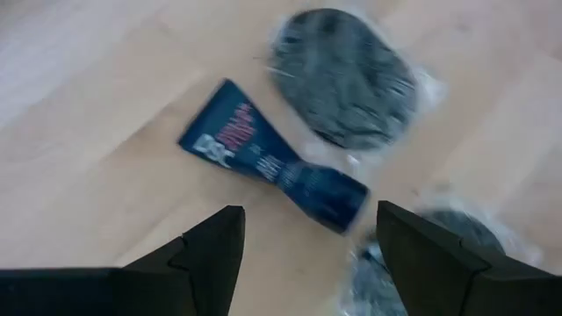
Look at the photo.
Q: Is there a dark blue tube in this image?
A: Yes
